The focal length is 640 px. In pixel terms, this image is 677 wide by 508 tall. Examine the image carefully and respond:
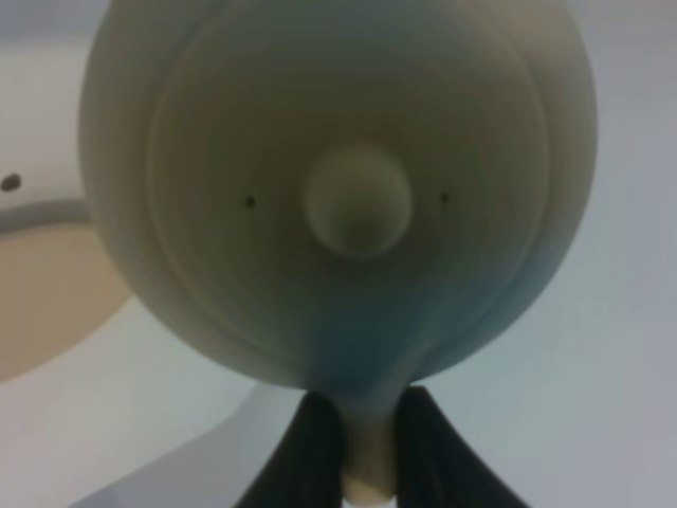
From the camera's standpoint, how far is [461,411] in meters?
0.385

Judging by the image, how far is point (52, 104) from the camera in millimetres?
179

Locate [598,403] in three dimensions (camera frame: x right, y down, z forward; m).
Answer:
(0.146, 0.082, 0.360)

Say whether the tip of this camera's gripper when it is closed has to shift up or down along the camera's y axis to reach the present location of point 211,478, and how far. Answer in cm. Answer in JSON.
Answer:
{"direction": "down", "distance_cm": 11.0}

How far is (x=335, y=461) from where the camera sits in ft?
0.323

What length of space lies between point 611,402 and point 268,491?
32.3cm

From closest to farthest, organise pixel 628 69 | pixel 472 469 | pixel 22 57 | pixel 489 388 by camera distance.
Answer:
pixel 472 469, pixel 22 57, pixel 628 69, pixel 489 388

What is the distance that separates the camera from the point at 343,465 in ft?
0.352

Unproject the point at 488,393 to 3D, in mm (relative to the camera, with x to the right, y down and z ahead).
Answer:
(89, 79, 375)

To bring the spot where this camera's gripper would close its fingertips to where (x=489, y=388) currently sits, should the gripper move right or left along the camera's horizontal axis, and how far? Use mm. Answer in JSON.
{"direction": "right", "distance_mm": 84}

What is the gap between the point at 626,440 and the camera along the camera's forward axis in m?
0.371

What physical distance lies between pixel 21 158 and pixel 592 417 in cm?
32.1

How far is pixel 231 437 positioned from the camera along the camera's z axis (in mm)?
409

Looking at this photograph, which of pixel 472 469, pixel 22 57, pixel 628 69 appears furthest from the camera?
pixel 628 69

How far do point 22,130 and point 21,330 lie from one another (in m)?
0.100

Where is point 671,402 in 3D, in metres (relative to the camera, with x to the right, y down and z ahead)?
(0.181, 0.078, 0.349)

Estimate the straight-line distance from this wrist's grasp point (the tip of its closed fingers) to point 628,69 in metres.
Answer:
0.221

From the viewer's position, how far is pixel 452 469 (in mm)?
86

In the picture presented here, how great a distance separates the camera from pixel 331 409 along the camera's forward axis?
0.106 metres

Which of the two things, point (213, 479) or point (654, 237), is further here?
point (213, 479)

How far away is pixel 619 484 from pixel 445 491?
36.0cm

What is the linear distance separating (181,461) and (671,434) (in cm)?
29.5

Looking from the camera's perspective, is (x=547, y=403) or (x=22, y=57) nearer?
(x=22, y=57)

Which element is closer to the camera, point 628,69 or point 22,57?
point 22,57

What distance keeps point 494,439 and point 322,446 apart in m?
0.327

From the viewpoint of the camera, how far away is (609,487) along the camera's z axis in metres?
0.390

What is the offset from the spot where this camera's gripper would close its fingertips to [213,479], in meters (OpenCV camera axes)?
(-0.083, 0.111, 0.290)
